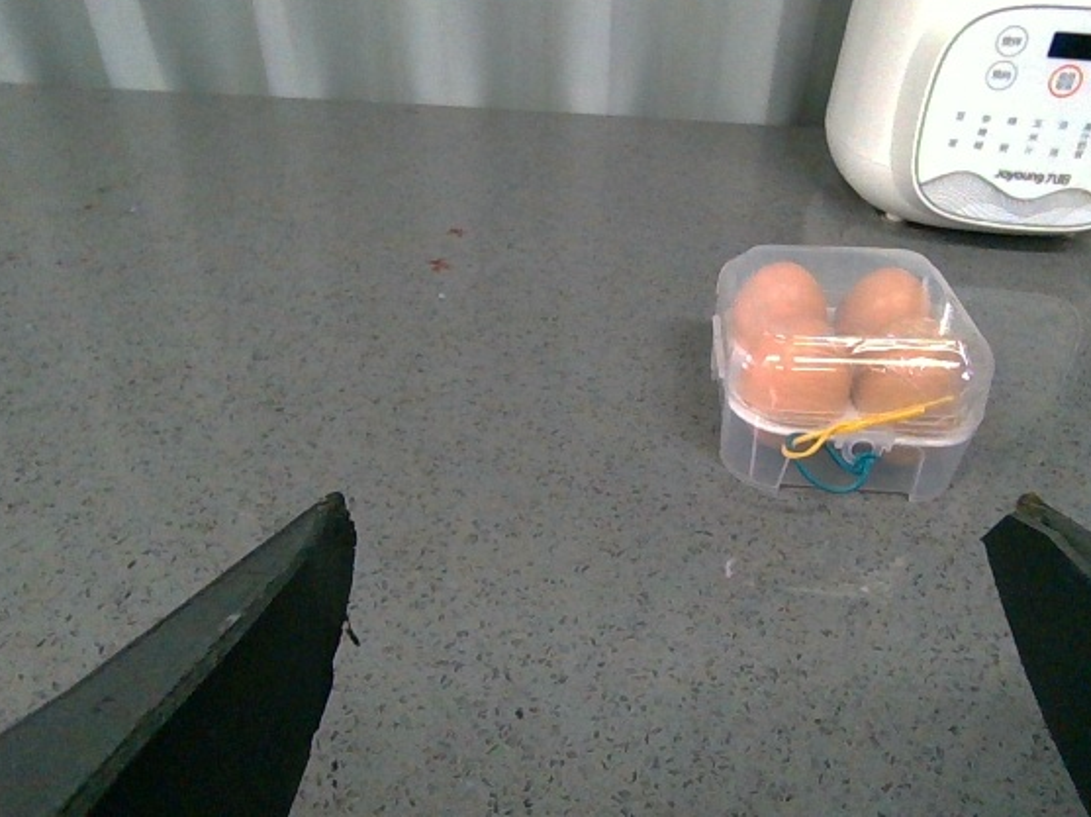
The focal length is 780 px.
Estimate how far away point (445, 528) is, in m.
0.280
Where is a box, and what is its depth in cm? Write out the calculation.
Pixel: (853, 357)
Endpoints: (713, 363), (990, 380)
Span in pixels = √((990 − 713)² + (380 − 363)²) = 278 px
Actual span ≈ 10.2 cm
Depth = focal length × actual span / span in pixels = 780 × 10.2 / 278 = 28.6 cm
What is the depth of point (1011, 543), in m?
0.097
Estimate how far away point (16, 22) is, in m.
0.709
